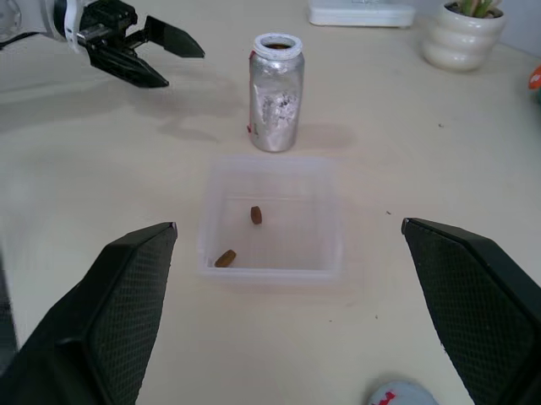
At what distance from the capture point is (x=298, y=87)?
0.337 meters

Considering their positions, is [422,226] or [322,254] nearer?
[422,226]

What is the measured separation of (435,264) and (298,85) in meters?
0.284

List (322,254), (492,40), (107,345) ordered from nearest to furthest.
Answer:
(107,345)
(322,254)
(492,40)

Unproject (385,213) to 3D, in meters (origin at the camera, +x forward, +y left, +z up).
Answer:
(0.312, -0.111, -0.010)

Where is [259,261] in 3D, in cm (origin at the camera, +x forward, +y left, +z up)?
(27.3, 0.4, -4.7)

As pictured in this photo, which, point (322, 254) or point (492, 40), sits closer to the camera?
point (322, 254)

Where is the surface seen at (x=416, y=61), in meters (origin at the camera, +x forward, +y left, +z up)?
(0.549, -0.249, 0.235)

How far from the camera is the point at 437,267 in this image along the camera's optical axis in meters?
0.084

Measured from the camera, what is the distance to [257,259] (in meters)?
0.274

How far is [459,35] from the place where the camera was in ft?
1.599

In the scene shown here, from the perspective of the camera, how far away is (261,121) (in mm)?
355

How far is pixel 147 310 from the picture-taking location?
0.078 meters

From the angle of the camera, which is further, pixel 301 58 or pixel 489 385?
pixel 301 58

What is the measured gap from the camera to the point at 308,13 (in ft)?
2.103

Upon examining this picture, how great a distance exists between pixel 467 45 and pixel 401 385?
503 mm

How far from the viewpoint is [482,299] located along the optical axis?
0.220 feet

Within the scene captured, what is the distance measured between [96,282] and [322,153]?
1.090ft

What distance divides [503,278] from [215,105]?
404mm

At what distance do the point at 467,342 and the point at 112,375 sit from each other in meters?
0.073

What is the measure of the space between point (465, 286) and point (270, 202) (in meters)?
0.252

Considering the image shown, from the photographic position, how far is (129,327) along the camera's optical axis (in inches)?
2.70

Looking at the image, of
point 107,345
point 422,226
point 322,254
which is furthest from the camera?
point 322,254
